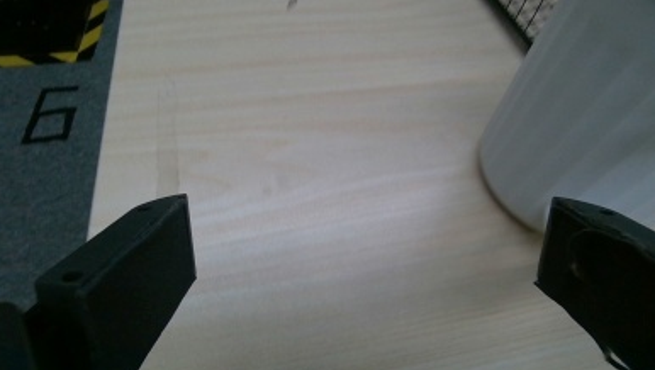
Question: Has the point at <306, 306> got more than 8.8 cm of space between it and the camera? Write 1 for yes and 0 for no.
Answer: 1

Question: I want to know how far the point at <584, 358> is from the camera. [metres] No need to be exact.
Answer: Approx. 0.13 m

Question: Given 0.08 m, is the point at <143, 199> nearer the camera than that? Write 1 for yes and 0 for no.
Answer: 0

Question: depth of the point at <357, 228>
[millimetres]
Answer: Approx. 160 mm

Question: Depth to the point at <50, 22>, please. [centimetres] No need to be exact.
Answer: Approx. 108 cm

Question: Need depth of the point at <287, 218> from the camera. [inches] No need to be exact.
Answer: Approx. 6 in

